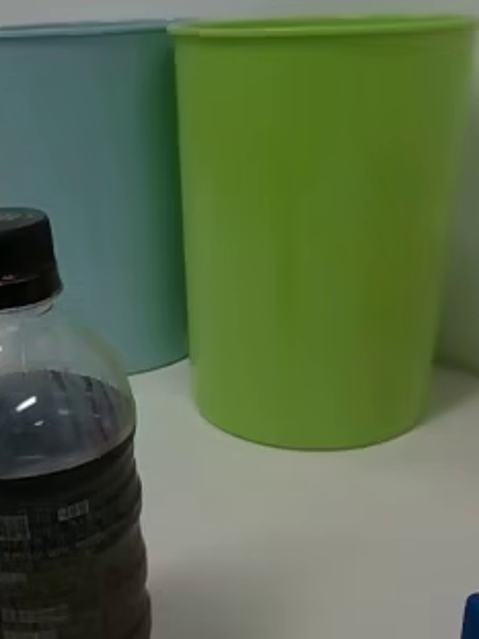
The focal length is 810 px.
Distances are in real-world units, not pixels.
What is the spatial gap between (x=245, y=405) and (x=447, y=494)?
0.395ft

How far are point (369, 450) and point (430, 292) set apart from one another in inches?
3.74

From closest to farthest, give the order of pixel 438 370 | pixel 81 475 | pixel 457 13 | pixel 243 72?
pixel 81 475
pixel 243 72
pixel 457 13
pixel 438 370

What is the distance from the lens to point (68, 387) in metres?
0.225

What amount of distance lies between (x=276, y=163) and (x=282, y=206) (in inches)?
0.86

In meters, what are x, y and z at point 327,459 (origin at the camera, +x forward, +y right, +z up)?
(0.457, 0.049, -0.079)

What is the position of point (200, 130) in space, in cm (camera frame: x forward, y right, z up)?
(43.3, -2.1, 9.8)

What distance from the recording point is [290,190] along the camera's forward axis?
0.414m

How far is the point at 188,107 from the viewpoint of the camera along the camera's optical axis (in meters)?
0.437

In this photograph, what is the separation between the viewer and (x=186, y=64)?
42.8 cm

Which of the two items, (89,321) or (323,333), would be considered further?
(89,321)

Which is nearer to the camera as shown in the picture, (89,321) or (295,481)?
(295,481)

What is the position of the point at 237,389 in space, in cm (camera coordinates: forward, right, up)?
(47.1, -0.2, -4.1)

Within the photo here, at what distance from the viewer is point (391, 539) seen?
38.8cm

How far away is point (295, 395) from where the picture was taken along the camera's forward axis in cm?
45.5

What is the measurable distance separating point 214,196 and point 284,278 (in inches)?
2.26

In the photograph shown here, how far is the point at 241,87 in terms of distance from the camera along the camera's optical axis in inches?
15.92

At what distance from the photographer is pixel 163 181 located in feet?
1.689

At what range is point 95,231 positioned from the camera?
0.515 m

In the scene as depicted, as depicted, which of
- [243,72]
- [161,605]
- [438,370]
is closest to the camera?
[161,605]

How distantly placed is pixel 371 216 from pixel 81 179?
18.5 cm

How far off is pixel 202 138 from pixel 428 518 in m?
0.225

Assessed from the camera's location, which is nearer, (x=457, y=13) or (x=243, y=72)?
(x=243, y=72)
